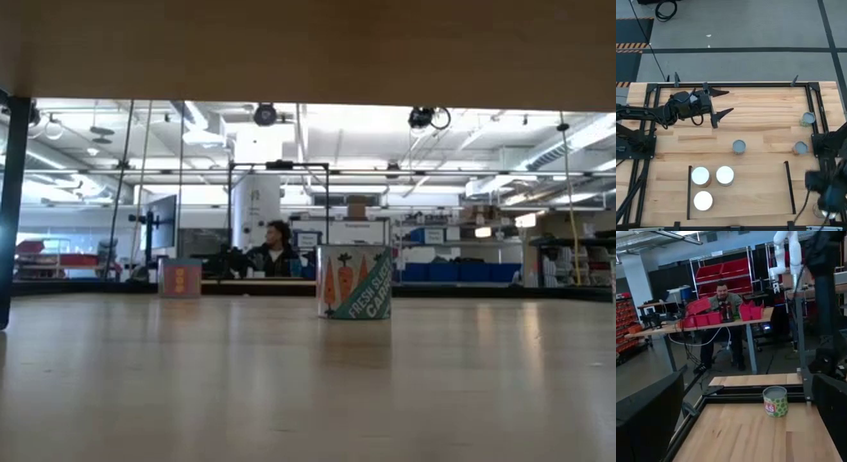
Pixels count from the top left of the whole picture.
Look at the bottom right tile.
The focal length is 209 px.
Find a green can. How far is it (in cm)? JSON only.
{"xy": [775, 401], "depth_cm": 53.1}
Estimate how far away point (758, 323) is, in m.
2.29
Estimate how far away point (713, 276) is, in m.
3.84
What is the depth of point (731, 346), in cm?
268.2
